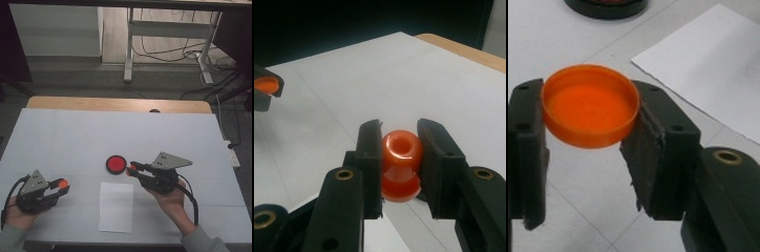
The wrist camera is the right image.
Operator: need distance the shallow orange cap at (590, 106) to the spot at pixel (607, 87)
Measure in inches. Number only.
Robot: 0.3
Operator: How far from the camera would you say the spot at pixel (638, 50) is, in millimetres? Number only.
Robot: 230
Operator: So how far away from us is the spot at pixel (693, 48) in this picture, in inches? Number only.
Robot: 9.5
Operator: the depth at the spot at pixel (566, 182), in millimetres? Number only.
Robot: 159
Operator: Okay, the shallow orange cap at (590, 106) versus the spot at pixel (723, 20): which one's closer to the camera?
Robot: shallow orange cap at (590, 106)
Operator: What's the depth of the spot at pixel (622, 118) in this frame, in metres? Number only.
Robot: 0.085
